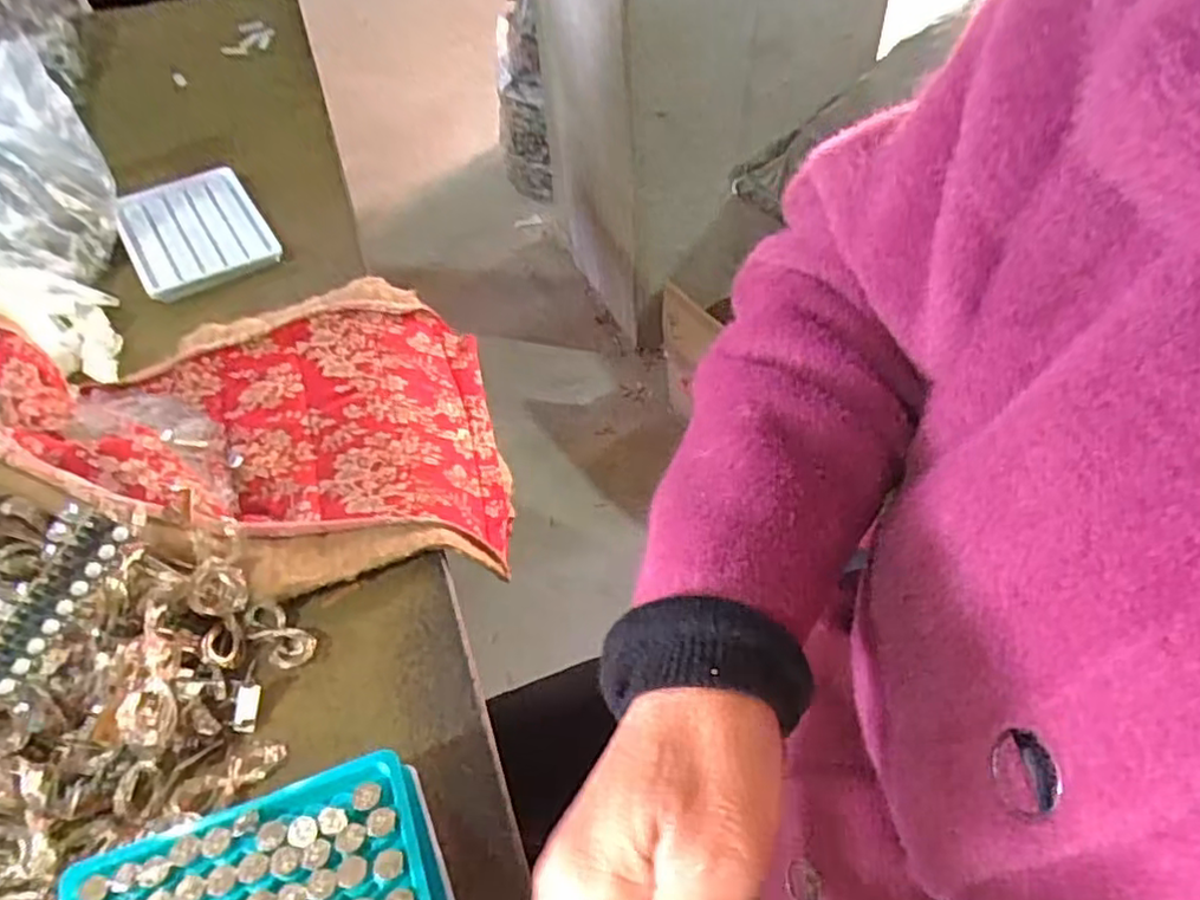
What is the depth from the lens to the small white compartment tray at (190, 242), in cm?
58.4
